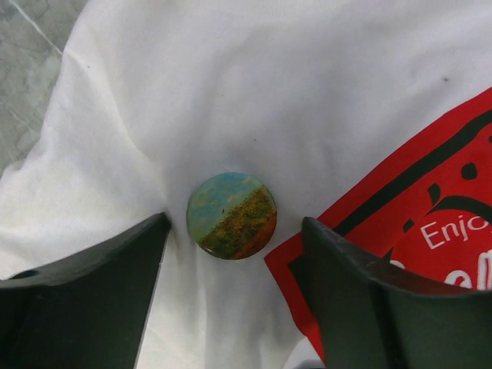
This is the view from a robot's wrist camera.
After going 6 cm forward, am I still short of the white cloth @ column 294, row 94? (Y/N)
N

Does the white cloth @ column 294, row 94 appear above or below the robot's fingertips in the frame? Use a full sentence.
In the frame, the white cloth @ column 294, row 94 is above the robot's fingertips.

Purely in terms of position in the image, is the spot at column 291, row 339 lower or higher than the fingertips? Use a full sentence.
In the image, the spot at column 291, row 339 appears lower than the fingertips.

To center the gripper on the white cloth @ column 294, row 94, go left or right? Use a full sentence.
The side of the gripper that the white cloth @ column 294, row 94 is on is the right.

